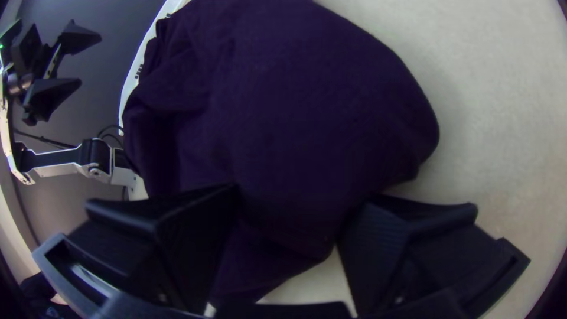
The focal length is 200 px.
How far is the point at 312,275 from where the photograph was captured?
0.338 feet

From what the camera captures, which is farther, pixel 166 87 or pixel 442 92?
pixel 166 87

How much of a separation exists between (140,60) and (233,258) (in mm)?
1032

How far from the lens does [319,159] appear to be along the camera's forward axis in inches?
2.80

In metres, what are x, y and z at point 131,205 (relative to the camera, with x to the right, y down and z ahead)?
(-0.047, 0.022, 0.047)

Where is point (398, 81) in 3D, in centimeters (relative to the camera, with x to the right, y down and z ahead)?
(4.3, -2.0, 6.6)

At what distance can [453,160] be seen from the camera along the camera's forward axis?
73 mm

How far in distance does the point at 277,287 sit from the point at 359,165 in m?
0.11

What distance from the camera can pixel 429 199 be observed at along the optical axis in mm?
77

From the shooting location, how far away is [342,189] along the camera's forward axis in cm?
6.7

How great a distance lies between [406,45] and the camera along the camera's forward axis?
0.10 m

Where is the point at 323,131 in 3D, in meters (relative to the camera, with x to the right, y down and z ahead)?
(0.014, -0.001, 0.073)

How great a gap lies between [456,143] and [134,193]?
518mm

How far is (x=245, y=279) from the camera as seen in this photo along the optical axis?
87mm

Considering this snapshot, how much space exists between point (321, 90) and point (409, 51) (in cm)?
6.9

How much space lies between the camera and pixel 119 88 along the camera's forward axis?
2.937 ft

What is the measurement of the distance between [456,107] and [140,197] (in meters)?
0.46

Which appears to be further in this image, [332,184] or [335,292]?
[335,292]

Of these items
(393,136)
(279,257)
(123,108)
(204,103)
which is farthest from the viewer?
(123,108)

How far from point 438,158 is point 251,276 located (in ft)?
0.37

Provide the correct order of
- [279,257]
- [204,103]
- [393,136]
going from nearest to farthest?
1. [393,136]
2. [279,257]
3. [204,103]

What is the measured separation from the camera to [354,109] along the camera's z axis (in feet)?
0.23

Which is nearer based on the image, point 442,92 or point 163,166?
point 442,92
